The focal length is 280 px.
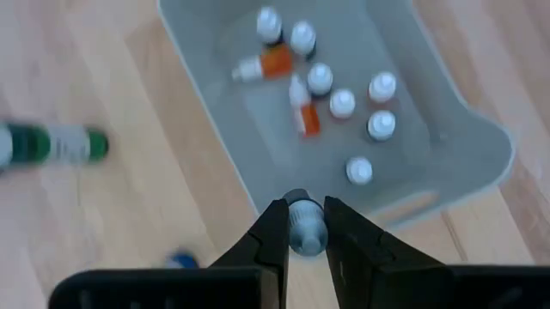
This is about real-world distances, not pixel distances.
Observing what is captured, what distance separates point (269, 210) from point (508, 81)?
227 mm

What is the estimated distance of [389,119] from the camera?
0.684ft

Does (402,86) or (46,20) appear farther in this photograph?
(46,20)

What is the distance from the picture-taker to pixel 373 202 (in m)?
0.23

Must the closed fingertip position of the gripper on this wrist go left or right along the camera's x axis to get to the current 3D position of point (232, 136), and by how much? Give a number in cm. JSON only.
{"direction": "left", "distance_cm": 5.0}

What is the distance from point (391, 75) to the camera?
20.5cm

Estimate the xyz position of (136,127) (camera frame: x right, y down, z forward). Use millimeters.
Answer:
(-132, -28, 260)

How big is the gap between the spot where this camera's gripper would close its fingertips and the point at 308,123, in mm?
129

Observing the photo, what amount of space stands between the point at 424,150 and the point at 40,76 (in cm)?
36.4

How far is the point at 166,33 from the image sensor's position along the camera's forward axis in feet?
0.82

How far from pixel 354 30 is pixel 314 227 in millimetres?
193

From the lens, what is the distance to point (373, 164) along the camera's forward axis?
0.744 ft

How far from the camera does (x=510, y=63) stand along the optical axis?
0.21 metres

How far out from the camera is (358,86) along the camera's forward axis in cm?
22.6

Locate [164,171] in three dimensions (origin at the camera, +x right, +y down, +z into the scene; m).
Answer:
(-0.104, 0.013, 0.257)

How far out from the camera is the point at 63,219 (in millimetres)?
275

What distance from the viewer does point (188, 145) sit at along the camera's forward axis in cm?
25.2

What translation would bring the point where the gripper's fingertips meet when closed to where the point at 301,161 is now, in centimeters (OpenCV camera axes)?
(1.0, -1.6, 12.6)

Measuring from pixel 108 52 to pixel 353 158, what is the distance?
9.69 inches

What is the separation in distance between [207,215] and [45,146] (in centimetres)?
13.3

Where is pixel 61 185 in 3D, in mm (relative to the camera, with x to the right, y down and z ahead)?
(-215, 28, 274)

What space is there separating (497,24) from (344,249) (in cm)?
23.7

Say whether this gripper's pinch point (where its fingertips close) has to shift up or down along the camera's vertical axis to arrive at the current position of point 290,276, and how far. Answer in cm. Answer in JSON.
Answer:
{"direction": "down", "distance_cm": 8.5}

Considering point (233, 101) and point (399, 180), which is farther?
point (233, 101)

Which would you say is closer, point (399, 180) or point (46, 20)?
point (399, 180)
